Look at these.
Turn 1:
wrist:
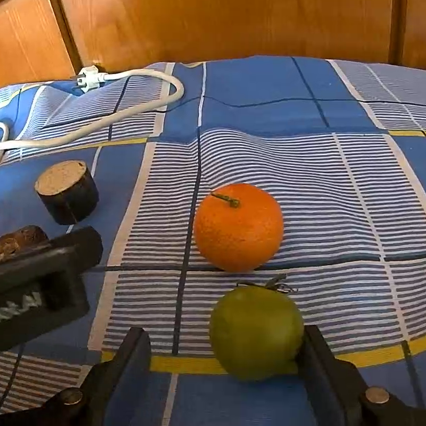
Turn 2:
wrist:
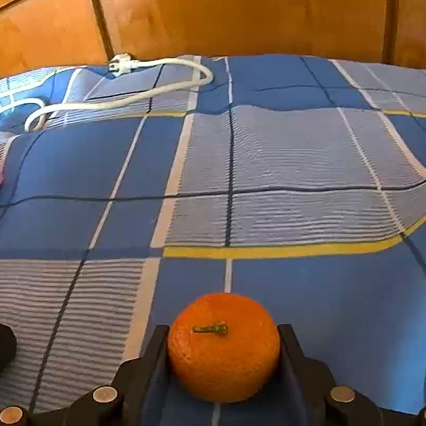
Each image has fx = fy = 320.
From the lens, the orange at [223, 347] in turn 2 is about 10 cm away.
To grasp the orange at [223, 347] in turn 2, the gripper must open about 4 cm.
